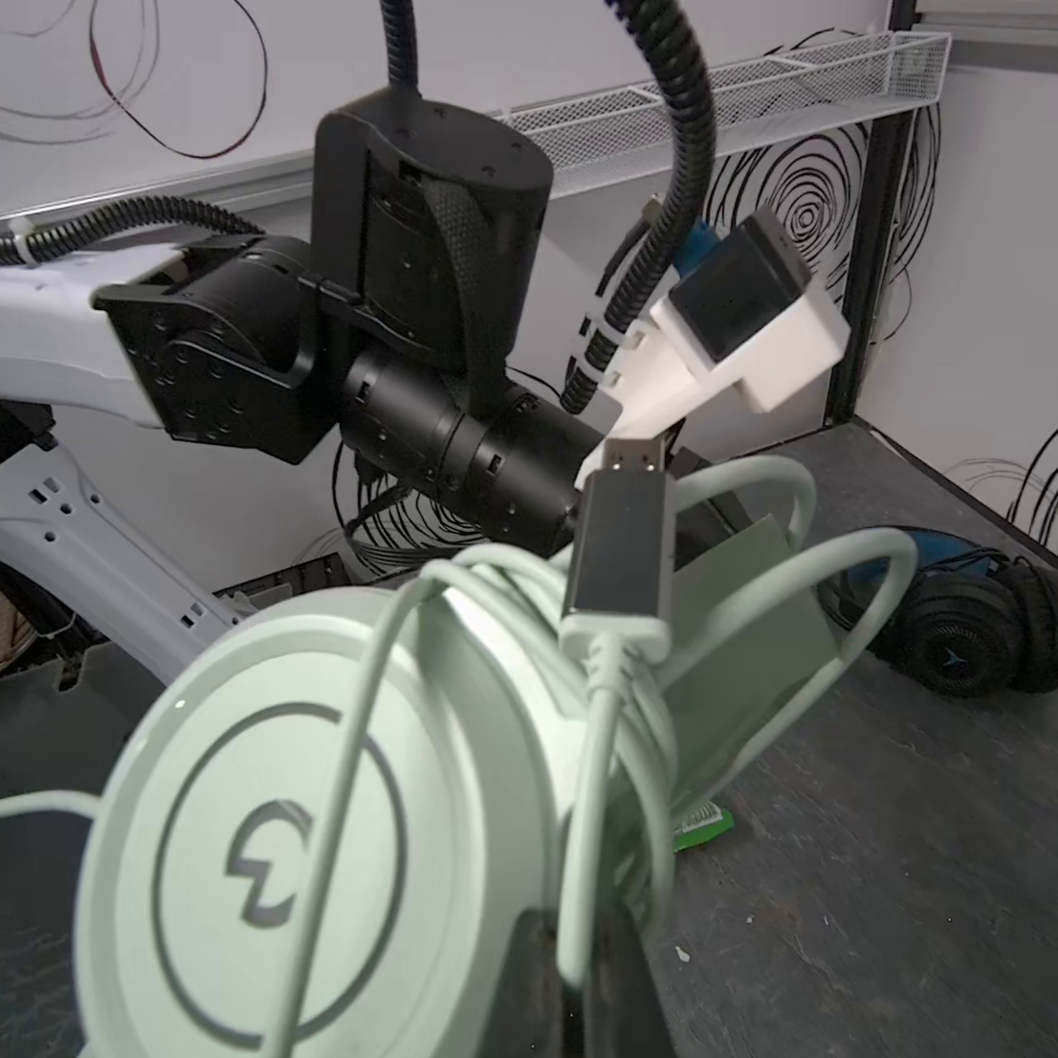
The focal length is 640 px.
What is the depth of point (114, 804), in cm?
13.0
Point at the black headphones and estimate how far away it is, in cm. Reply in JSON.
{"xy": [993, 624], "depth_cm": 51.0}
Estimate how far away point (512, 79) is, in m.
0.580
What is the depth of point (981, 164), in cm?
67.5
